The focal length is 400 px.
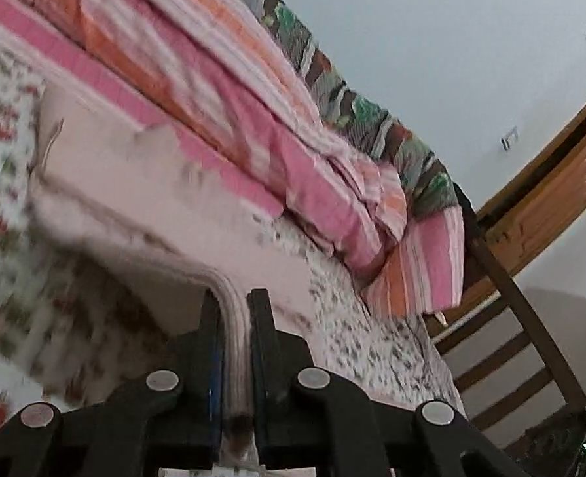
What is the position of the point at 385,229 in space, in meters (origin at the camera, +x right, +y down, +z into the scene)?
(0.209, -0.017, 0.892)

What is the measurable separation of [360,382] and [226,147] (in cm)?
41.7

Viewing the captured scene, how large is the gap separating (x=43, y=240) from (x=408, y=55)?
1.067 meters

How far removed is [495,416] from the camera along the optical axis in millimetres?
797

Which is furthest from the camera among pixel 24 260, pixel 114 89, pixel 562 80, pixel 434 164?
pixel 562 80

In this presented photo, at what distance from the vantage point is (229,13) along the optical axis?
0.542 m

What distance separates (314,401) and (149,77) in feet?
1.796

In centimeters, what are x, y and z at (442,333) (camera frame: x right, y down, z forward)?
(40.4, 25.6, 100.6)

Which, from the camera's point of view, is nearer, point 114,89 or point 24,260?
point 24,260

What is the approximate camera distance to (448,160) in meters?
1.417

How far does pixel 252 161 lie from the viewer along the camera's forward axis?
0.662m

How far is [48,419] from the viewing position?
6.0 cm

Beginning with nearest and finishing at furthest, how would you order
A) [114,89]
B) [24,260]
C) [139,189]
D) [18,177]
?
[24,260] → [18,177] → [139,189] → [114,89]

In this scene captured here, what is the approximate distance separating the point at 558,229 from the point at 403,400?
2084mm

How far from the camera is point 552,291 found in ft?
7.152

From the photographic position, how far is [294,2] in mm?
810

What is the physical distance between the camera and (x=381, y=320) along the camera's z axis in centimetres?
85.8

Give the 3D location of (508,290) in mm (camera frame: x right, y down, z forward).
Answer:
(546, 140, 908)

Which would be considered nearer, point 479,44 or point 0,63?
point 0,63

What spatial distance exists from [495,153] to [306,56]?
1110mm

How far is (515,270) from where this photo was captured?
2.284m

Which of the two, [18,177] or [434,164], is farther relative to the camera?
[434,164]

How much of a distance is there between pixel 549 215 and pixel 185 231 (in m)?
2.088
